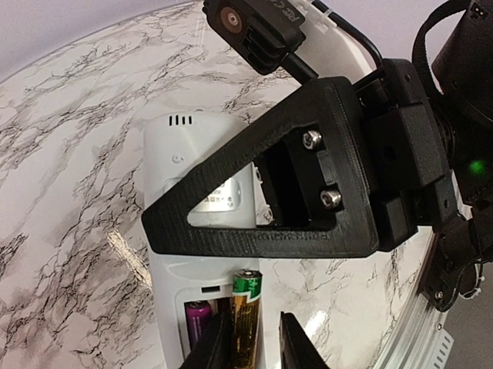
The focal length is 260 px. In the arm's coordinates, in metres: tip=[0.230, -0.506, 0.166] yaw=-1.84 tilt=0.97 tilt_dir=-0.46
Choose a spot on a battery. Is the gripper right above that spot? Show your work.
Battery: pixel (247, 284)
Where the gripper would land: (253, 324)
Offset right in the image ≈ -0.006 m
Offset up in the image ≈ 0.014 m
Image right, in the arm's axes = (cos(yaw), sin(yaw)) = (cos(-1.84), sin(-1.84)) = (-0.266, -0.964)
Image up, in the arm's axes = (-sin(yaw), cos(yaw)) = (0.964, -0.266)
Move = offset right × image right + offset up × image up = -0.006 × (-0.266, -0.964) + 0.014 × (0.964, -0.266) = (0.015, 0.002) m
New position = tip + move = (0.230, -0.506) + (0.015, 0.002) = (0.245, -0.504) m
Length of the move = √(0.015² + 0.002²) = 0.015 m
Lined up (within 0.02 m)? 0.015 < 0.02, so yes
